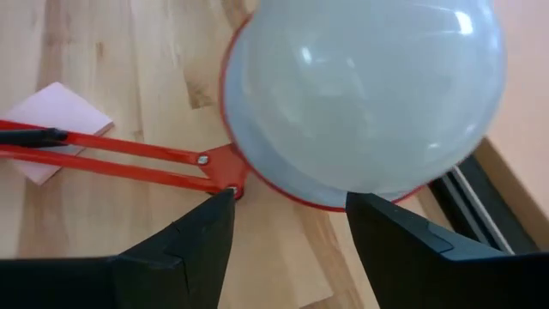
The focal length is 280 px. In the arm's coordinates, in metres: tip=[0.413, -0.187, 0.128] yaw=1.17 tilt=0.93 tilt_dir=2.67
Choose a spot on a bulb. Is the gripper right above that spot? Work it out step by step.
Bulb: at (372, 80)
Where the gripper would land: (271, 266)
Gap right in the picture ≈ 0.020 m
Gap up in the picture ≈ 0.029 m
Picture right, in the arm's axes = (cos(yaw), sin(yaw)) = (cos(1.17), sin(1.17)) = (0.390, 0.921)
Picture up, in the arm's axes = (-sin(yaw), cos(yaw)) = (-0.921, 0.390)
Move = gap right × picture right + gap up × picture up = 0.020 × (0.390, 0.921) + 0.029 × (-0.921, 0.390) = (-0.019, 0.030) m
Target = tip + move = (0.413, -0.187) + (-0.019, 0.030) = (0.394, -0.157) m
Length of the move = √((-0.019)² + 0.030²) = 0.036 m
Lined up (within 0.02 m)? 0.036 ≥ 0.02, so no
